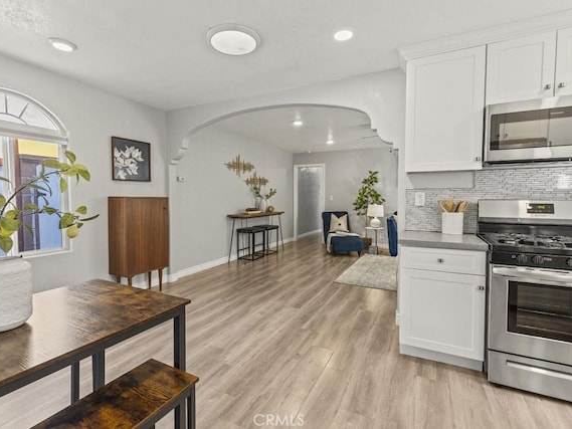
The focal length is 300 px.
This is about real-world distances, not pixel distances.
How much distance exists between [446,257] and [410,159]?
35.6 inches

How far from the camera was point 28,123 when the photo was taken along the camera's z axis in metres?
2.80

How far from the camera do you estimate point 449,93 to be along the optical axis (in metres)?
2.44

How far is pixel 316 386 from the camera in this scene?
1.98m

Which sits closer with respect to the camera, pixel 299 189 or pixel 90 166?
pixel 90 166

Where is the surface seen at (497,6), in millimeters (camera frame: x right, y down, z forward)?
(1387, -1370, 1994)

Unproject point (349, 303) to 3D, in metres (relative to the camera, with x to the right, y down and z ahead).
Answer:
(0.74, 1.05, 3.48)

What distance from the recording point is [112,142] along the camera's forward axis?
3531 millimetres

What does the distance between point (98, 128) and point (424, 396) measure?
13.3 feet

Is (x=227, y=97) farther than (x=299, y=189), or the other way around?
(x=299, y=189)

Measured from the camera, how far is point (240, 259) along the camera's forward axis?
230 inches

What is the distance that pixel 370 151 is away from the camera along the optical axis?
7.58 metres

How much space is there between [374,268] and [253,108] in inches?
129

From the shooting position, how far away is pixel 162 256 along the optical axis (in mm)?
3815

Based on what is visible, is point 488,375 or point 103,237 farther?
point 103,237

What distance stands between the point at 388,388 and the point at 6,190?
3.64 metres

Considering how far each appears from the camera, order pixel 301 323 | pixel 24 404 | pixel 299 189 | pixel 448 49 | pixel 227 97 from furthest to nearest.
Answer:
pixel 299 189, pixel 227 97, pixel 301 323, pixel 448 49, pixel 24 404

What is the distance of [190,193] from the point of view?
4.82 m

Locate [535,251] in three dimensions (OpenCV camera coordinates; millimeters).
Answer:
(1533, 229, 1874)

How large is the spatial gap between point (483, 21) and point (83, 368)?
3.84 m

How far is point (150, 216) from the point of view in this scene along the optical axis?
3.64 meters

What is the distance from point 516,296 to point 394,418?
1088mm

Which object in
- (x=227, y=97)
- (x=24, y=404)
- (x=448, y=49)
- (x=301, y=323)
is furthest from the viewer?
(x=227, y=97)
